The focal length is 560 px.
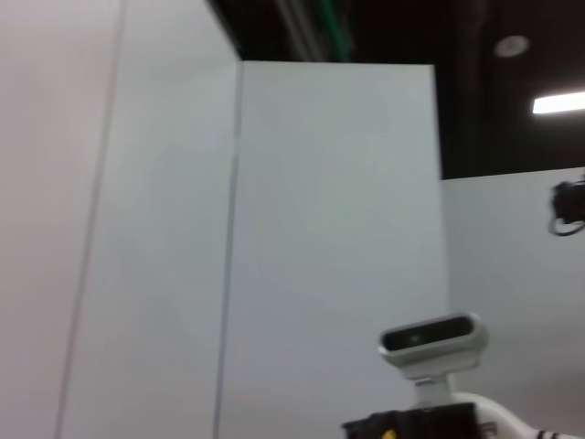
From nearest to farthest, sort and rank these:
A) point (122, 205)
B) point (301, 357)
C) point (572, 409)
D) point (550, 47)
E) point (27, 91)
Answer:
point (27, 91), point (122, 205), point (301, 357), point (572, 409), point (550, 47)

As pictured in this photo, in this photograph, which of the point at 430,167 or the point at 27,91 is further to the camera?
the point at 430,167

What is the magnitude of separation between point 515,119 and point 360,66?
252.2 centimetres

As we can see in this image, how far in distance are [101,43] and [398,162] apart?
573 millimetres

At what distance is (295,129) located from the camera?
41.82 inches

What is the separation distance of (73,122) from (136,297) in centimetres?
23.2

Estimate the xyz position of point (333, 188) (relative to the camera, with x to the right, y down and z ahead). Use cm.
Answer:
(8.6, -6.1, 101.7)

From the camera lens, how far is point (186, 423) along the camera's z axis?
82.1 cm

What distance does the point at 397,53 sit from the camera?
2851mm

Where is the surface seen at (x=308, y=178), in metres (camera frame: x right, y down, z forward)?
(0.041, -0.080, 1.025)

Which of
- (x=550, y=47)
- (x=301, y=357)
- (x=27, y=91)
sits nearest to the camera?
(x=27, y=91)

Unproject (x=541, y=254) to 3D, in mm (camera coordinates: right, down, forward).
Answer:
(656, 84, 1445)

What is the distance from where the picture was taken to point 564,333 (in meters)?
1.367

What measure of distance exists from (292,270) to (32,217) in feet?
1.647

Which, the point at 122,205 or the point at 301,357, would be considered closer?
the point at 122,205

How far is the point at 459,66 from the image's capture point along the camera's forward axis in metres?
3.022

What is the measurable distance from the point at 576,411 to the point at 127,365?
1.096 meters

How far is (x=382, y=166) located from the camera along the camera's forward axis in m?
1.027

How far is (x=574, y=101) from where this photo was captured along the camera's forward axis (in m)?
3.199

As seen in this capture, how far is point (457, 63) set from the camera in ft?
9.844

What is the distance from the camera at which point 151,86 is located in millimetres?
764

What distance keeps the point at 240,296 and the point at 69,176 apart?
0.422m

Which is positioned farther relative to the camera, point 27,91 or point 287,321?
point 287,321
